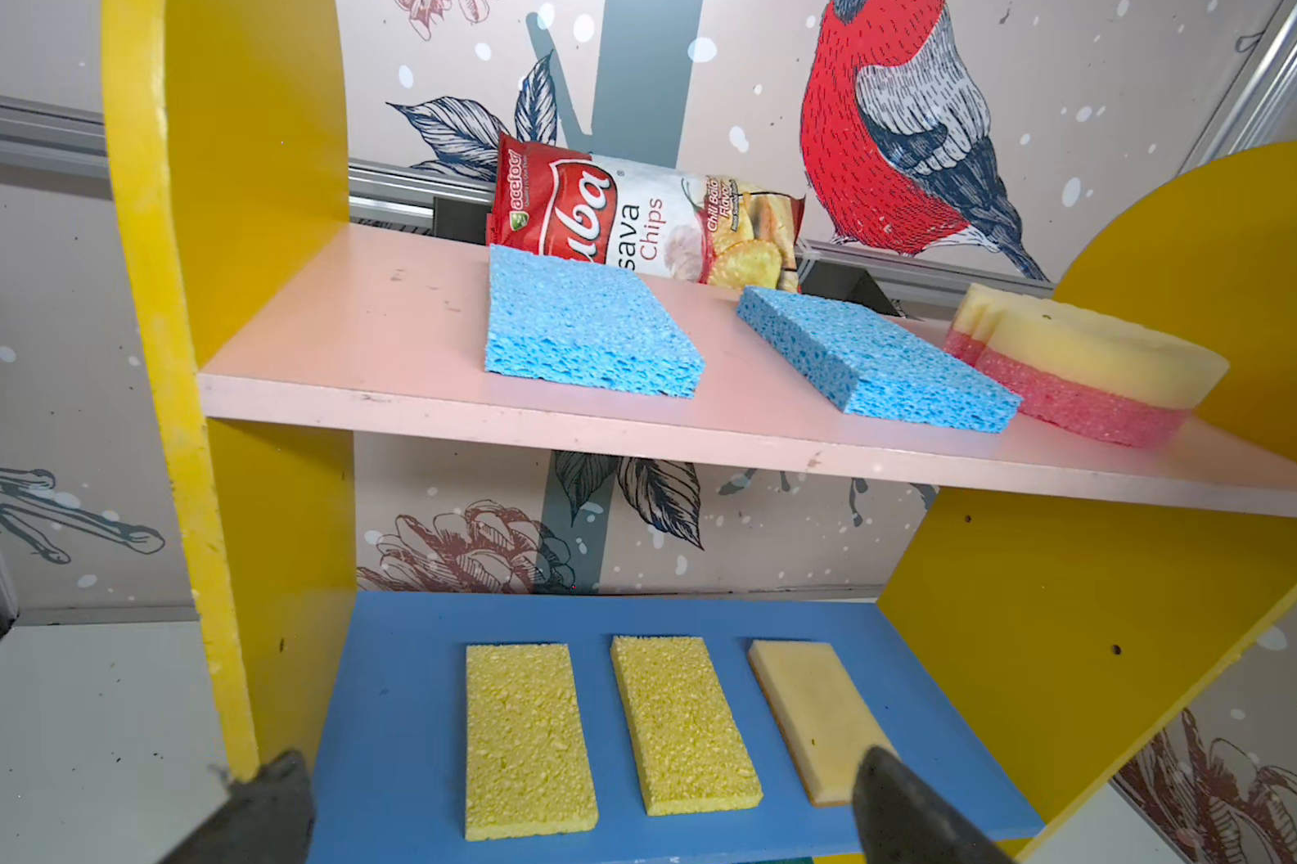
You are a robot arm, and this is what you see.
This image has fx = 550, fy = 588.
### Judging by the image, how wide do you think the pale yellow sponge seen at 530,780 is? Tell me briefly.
roughly 74 millimeters

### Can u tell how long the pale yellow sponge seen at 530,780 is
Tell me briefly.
Somewhere around 118 millimeters.

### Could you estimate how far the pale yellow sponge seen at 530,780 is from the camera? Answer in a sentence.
I'd say 331 millimeters.

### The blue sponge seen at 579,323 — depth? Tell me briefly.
Somewhere near 203 millimeters.

